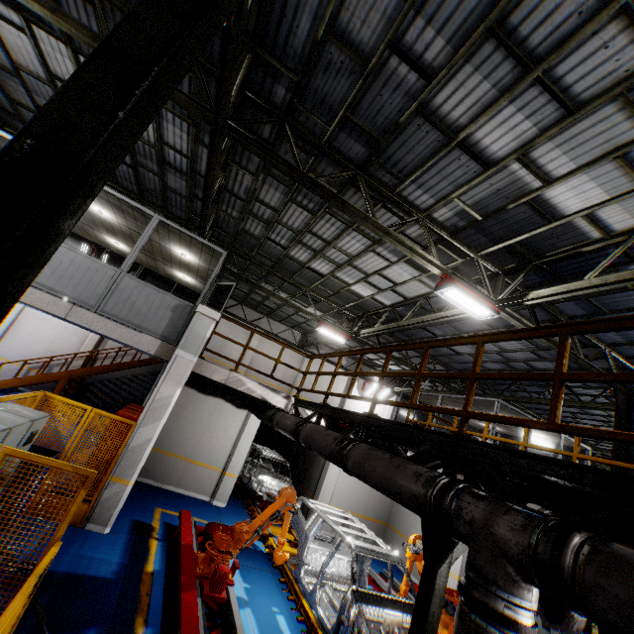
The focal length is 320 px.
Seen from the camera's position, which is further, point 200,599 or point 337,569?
point 337,569

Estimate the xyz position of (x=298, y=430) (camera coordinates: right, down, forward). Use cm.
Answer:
(-38, 233, 652)

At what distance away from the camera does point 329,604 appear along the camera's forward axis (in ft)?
22.7

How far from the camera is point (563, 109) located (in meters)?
4.74

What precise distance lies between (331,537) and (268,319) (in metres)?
14.5

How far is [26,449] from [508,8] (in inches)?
373

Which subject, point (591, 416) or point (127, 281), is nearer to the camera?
point (127, 281)

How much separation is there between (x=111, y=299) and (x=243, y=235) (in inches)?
222

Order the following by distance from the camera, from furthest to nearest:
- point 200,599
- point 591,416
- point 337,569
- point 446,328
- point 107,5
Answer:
1. point 591,416
2. point 446,328
3. point 337,569
4. point 107,5
5. point 200,599

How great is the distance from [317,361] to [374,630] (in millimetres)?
17381

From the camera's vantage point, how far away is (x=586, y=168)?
5.31 m

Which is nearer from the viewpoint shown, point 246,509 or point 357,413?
point 357,413

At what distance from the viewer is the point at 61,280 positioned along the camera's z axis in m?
7.50

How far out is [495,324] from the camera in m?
11.3

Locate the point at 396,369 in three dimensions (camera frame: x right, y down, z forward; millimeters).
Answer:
(5530, 3607, 21984)

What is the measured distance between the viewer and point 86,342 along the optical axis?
17.2 m

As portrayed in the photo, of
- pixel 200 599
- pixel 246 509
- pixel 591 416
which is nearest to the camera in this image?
pixel 200 599

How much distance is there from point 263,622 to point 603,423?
18866 millimetres

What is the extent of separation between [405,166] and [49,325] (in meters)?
19.3

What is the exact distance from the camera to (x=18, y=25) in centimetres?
705

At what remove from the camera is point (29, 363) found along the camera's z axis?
16.0 meters

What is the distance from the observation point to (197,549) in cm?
709

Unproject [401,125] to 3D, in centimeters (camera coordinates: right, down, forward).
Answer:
(155, -351, 581)
